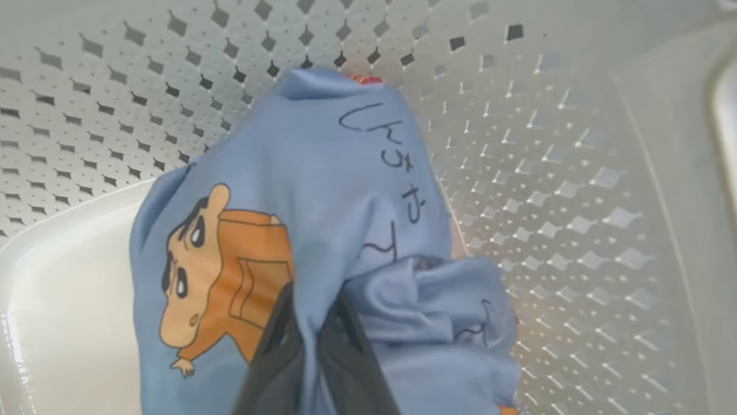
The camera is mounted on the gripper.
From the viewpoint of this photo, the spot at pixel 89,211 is 149 mm away.
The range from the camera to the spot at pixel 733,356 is 104 mm.
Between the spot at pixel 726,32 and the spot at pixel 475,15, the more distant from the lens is the spot at pixel 475,15.
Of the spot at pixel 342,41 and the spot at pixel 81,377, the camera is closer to the spot at pixel 342,41.
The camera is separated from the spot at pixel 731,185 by 98 mm.
